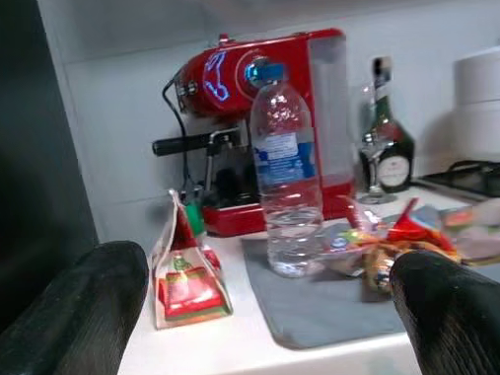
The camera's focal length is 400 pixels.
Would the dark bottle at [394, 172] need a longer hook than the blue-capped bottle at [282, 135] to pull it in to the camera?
Yes.
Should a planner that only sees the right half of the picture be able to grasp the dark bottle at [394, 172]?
Yes.
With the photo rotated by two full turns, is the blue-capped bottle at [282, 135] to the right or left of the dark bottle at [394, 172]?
Left.
